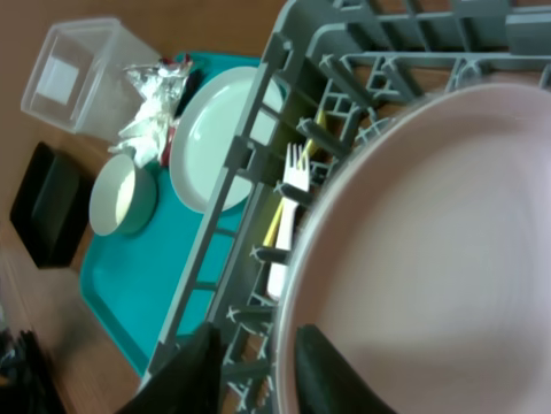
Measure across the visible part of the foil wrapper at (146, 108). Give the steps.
Actual size ≈ 14.2 cm
Edges: (134, 157), (159, 63)
Size in pixels = sqrt((159 - 134)^2 + (157 - 63)^2) = 97 px
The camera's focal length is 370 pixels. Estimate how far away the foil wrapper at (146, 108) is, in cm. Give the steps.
Distance from the camera = focal length * actual size / size in pixels = 370 * 14.2 / 97 = 54.2 cm
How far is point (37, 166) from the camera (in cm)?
80.8
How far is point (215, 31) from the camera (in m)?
0.56
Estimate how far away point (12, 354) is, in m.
0.66
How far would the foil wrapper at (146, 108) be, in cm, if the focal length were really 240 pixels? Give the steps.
Distance from the camera = focal length * actual size / size in pixels = 240 * 14.2 / 97 = 35.1 cm
